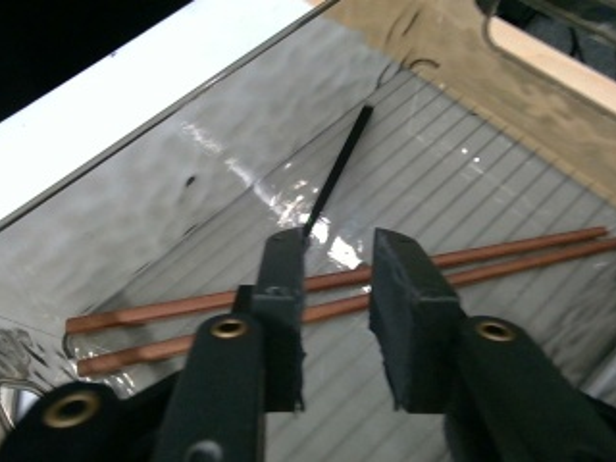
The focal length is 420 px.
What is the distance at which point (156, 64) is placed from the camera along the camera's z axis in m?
0.273

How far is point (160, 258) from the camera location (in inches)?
8.23

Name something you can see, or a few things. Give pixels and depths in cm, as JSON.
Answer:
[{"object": "black chopstick", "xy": [339, 166], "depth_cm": 22.5}]

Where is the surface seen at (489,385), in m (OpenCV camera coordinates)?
(0.025, 0.021, 0.058)

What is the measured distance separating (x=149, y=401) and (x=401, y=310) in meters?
0.048

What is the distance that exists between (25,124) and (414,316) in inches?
11.11

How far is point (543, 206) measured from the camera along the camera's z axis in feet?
0.679

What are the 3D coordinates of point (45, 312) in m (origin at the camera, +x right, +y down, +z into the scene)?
(-0.114, 0.036, 0.177)

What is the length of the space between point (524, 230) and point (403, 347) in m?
0.151

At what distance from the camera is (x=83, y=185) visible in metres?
0.150

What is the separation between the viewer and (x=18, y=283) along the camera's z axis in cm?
15.7

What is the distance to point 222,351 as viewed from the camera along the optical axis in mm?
64

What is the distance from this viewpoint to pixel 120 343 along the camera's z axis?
187 mm

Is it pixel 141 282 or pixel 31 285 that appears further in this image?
pixel 141 282

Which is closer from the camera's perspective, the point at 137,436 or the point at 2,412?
the point at 137,436

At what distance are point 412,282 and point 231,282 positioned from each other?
0.134m

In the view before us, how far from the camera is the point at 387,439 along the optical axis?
0.548 ft

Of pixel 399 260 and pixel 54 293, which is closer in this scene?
pixel 399 260
